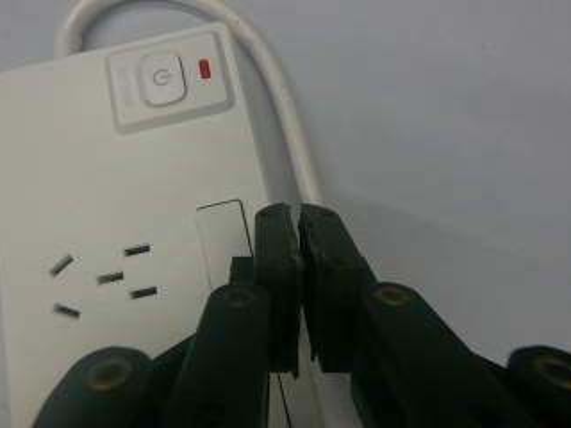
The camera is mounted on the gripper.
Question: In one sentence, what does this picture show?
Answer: The picture shows a dark gripper positioned over the edge of a white power strip and its cable on a pale surface.

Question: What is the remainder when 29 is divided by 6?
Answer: The remainder is 5.

Question: If you stretched a string from the small red light at 206,68 straight to the narrow rectangular panel at 222,236, how long would it be? (Unit: cm) No need to be exact. Reply in plain English.
Answer: Straight-line distance, the small red light at 206,68 to the narrow rectangular panel at 222,236: 5 centimeters.

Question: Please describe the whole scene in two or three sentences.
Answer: A white power strip with a power button, a small red indicator and socket slots lies on a plain, pale surface, with a white cable curving around it. The dark jaws of a gripper reach in from the bottom of the view and appear closed or nearly closed.

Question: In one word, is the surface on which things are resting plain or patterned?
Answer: Plain

Question: Find the depth of the narrow rectangular panel at 222,236. (Unit: cm) No need to be exact. Answer in a sentence.
Answer: From the lens, the narrow rectangular panel at 222,236 is about 11 centimeters away.

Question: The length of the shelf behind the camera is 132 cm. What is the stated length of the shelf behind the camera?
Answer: The stated length of the shelf is 132 cm.

Question: Range to the small red light at 206,68? (Unit: cm) No need to be exact. Answer in a sentence.
Answer: The small red light at 206,68 sits 12 centimeters from the camera.

Question: what is distance of point 559,314 to the camera
(Unit: cm) No need to be exact. Answer in a sentence.
Answer: Measured from the camera, point 559,314 is 13 centimeters away.

